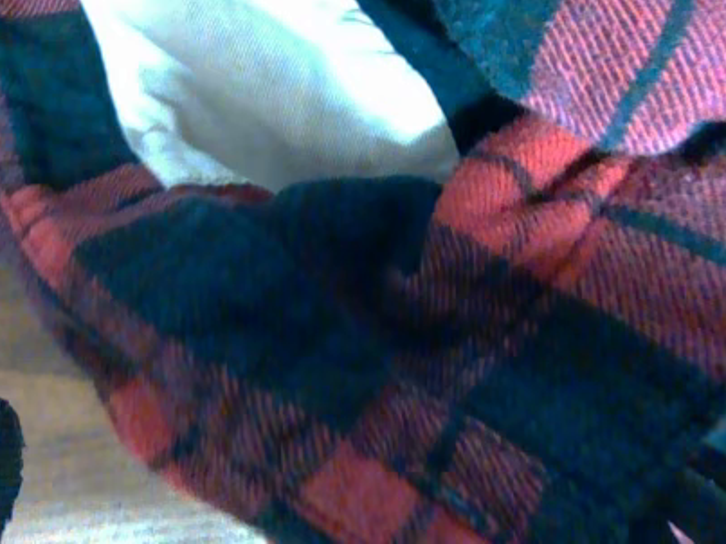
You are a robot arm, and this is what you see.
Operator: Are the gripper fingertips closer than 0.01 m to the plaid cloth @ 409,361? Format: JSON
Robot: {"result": false}
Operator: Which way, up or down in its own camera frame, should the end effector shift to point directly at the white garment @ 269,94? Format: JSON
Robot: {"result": "up"}
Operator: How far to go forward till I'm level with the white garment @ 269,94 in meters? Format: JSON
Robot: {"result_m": 0.036}
